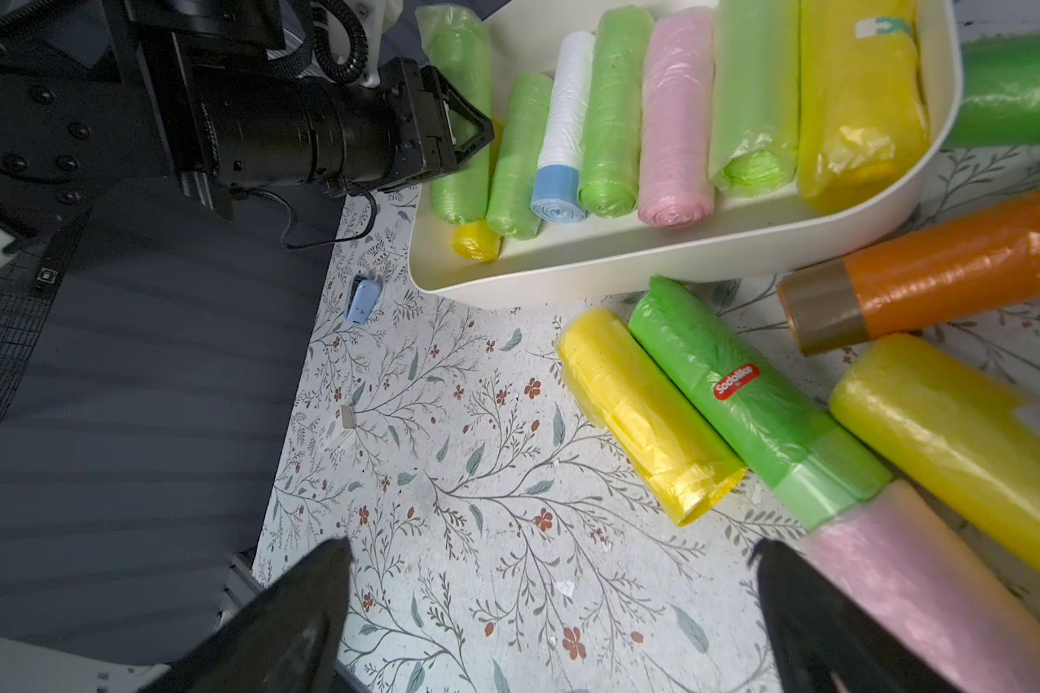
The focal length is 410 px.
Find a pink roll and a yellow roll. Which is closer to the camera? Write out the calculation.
Pink roll: pixel (678, 63), depth ≈ 27.8 cm
Yellow roll: pixel (686, 463), depth ≈ 21.7 cm
Compare the depths: 21.7 < 27.8
Closer to the camera: yellow roll
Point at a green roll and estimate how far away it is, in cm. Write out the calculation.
Location: (816, 468)
Edges: (718, 432), (778, 372)
Span in pixels = √((778 − 718)² + (432 − 372)²) = 85 px
Real span ≈ 4.2 cm
Depth = focal length × real span ÷ span in pixels = 410 × 4.2 ÷ 85 = 20.3 cm
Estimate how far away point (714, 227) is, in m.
0.283
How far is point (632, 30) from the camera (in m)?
0.305
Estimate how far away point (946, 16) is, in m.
0.168
